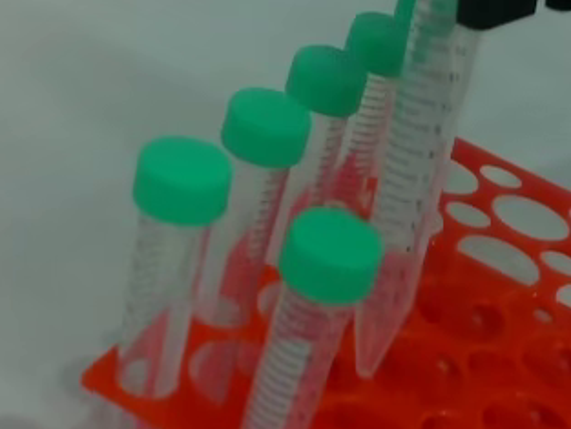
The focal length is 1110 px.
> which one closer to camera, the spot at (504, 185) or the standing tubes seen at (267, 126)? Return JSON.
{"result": "standing tubes seen at (267, 126)"}
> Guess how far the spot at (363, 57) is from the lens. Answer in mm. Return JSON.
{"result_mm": 324}
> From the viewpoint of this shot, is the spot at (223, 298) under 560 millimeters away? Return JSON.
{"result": true}
